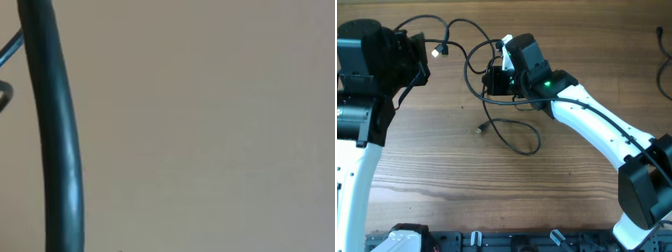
The depth of the spot at pixel [202, 112] is 497 mm.
The plain beige wall @ [291, 85] appears at a camera distance of 452 mm.
The camera is separated from the spot at pixel [248, 78] by 464 mm.
From the lens, the spot at pixel [164, 95] is about 503 mm away.
